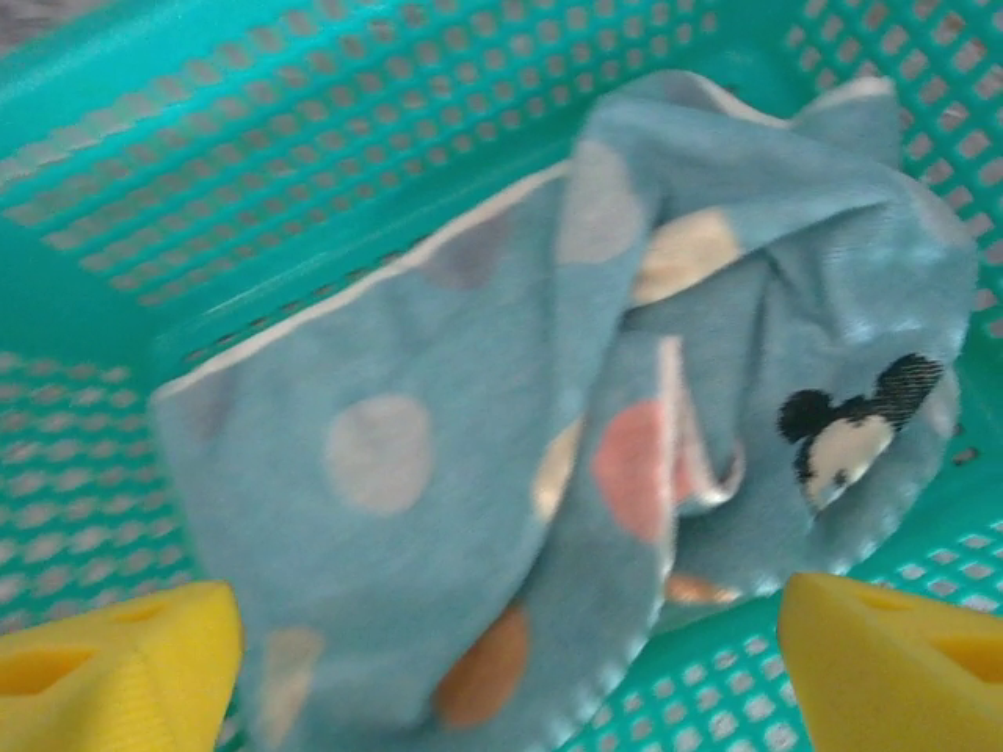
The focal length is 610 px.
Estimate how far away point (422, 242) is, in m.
0.25
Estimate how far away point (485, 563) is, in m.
0.21
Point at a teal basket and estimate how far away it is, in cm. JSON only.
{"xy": [213, 160], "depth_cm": 20.0}
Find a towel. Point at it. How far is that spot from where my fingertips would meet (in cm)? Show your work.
Where the fingertips would meet: at (510, 608), depth ≈ 9.3 cm
Towel: at (652, 387), depth ≈ 19.7 cm
Forward = object depth − fingertip depth = 19.7 − 9.3 = 10.4 cm
Right of the fingertips ≈ 4.7 cm
Down from the fingertips ≈ -3.2 cm
Total distance = √(forward² + right² + down²) = √(10.4² + 4.7² + (-3.2)²) = 11.9 cm
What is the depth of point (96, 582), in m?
0.19
